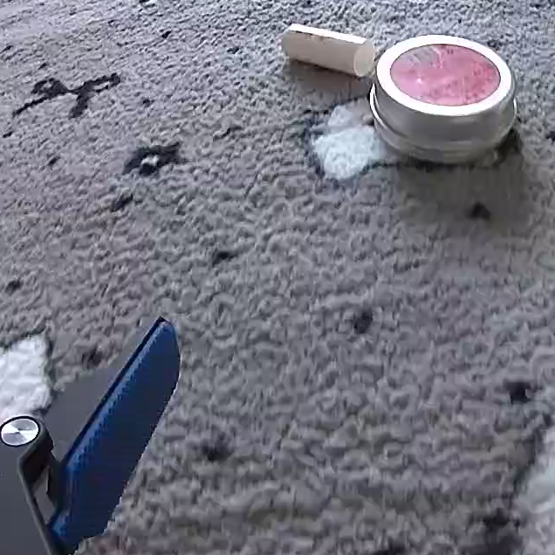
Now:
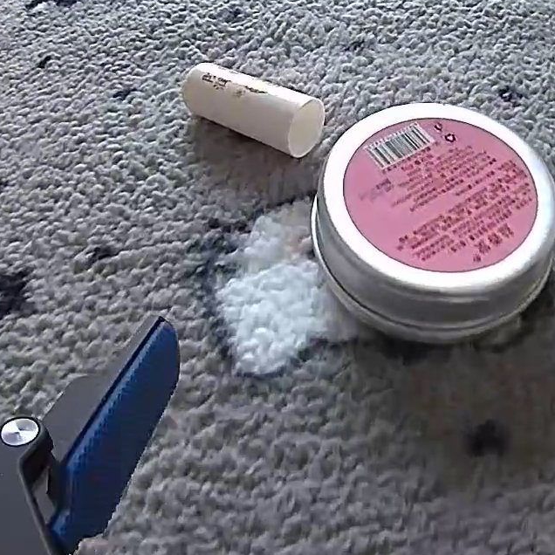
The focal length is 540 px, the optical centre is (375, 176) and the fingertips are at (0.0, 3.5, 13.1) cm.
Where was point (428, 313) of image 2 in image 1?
[441, 134]
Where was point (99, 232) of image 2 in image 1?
[230, 119]
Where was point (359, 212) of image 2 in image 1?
[400, 82]
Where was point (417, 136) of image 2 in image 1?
[431, 51]
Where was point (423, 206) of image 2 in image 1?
[435, 79]
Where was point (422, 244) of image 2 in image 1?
[436, 95]
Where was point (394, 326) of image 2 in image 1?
[422, 151]
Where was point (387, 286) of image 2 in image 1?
[417, 115]
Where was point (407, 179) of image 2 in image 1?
[425, 69]
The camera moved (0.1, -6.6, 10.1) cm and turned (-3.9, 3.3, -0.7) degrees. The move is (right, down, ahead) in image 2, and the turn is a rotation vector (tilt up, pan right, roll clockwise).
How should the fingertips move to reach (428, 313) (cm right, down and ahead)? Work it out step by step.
Match in image 1: (441, 134)
Lens distortion: small
Corrected for the turn = (441, 134) rotated by (3.9, -3.3, 0.7) degrees = (411, 98)
Parallax in y = 98 − 313 = -215 px
Pixels from centre = 98 − 176 = -78 px
Depth = (focal length × move down − pixels from centre × move ahead) ÷ parallax = (540 × (-6.6) − (-78) × 10.1) ÷ (-215) = (-3564 − (-787.8)) ÷ (-215) = -2776.2 ÷ (-215) = 12.9 cm
Right of the camera = (x − centre x) × depth ÷ focal length = (428 − 375) × 12.9 ÷ 540 = 1.3 cm
Down from the camera = (y − centre y) × depth ÷ focal length = (313 − 176) × 12.9 ÷ 540 = 3.3 cm
Offset = (right, down, depth) − fingertips = (1.3, 3.3, 12.9) − (0.0, 3.5, 13.1) = (1.3, -0.2, -0.2) cm
If I closed now, would that point be between the fingertips? yes
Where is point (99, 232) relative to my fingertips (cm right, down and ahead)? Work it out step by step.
Match in image 1: (230, 119)
Lens distortion: significant, but it mostly cancels in the depth
Corrected for the turn = (230, 119) rotated by (3.9, -3.3, 0.7) degrees = (195, 78)
Parallax in y = 78 − 232 = -154 px
Pixels from centre = 78 − 176 = -98 px
Depth = (focal length × move down − pixels from centre × move ahead) ÷ parallax = (540 × (-6.6) − (-98) × 10.1) ÷ (-154) = (-3564 − (-989.8)) ÷ (-154) = -2574.2 ÷ (-154) = 16.7 cm
Right of the camera ≈ -9.5 cm
Down from the camera ≈ 1.9 cm
Offset = (right, down, depth) − fingertips = (-9.5, 1.9, 16.7) − (0.0, 3.5, 13.1) = (-9.5, -1.6, 3.6) cm
If I closed now, would that point be between the fingertips? no
